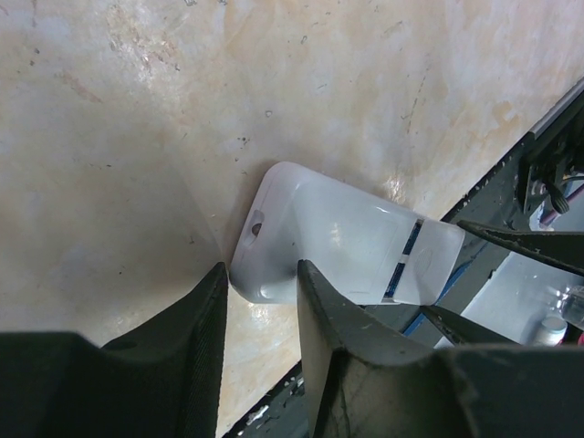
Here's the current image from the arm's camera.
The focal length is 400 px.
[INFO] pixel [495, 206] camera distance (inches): 13.0
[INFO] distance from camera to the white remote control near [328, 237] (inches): 6.4
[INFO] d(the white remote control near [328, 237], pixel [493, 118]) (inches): 7.0
